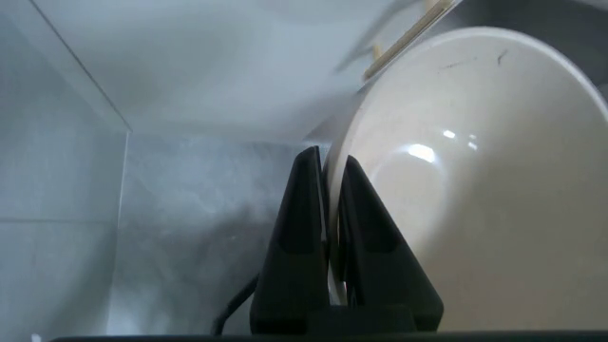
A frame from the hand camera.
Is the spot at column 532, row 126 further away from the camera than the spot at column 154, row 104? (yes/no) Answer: No.
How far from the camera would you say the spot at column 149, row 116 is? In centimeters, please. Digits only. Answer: 60.4
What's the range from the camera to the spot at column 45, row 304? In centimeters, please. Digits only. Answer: 48.6
